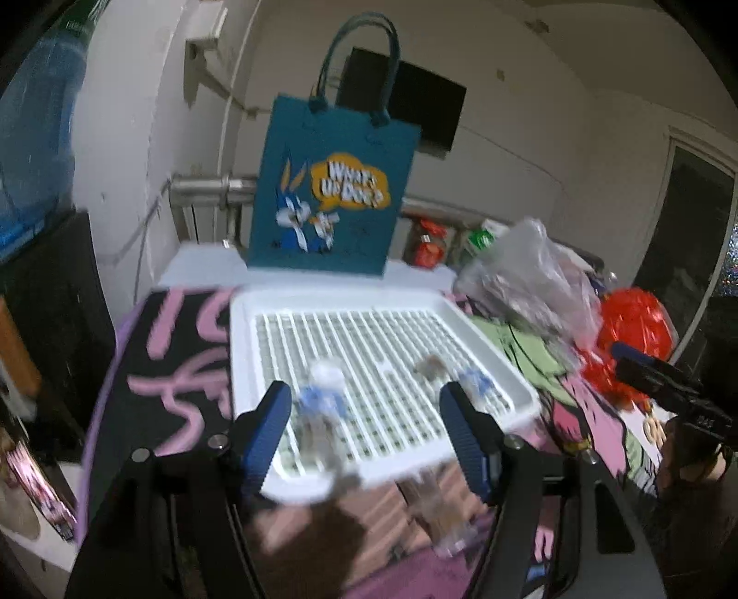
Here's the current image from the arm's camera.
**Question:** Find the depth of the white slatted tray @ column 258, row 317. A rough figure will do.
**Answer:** 326 mm

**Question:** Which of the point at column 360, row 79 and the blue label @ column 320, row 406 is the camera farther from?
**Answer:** the point at column 360, row 79

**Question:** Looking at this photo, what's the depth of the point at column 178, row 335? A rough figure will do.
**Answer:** 276 mm

